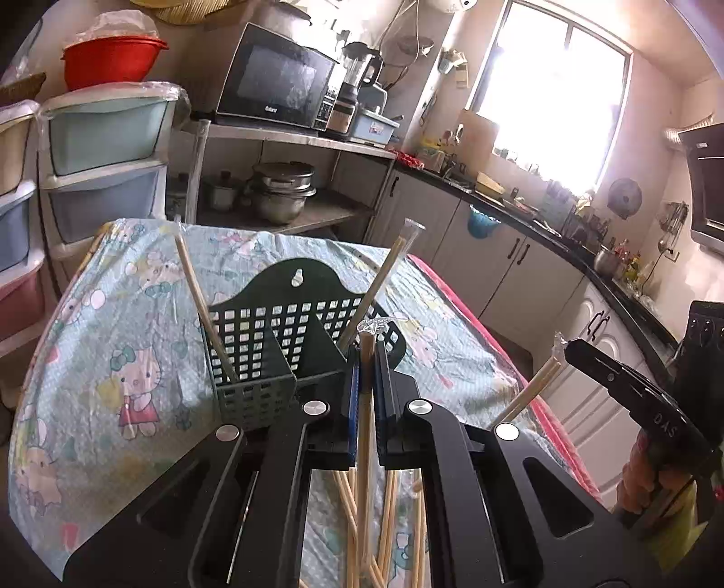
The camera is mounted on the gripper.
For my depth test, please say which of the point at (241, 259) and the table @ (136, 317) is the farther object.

the point at (241, 259)

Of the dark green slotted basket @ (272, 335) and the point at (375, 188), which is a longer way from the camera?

the point at (375, 188)

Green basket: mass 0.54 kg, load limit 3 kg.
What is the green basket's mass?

0.54 kg

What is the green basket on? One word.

Table

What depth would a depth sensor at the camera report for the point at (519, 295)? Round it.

1.4 metres

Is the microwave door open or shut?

Shut

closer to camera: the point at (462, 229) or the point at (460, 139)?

the point at (462, 229)

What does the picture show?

A gripper holds a chopstick over a table with a patterned cloth and a dark green slotted basket, in a kitchen with a microwave, cabinets and a bright window.

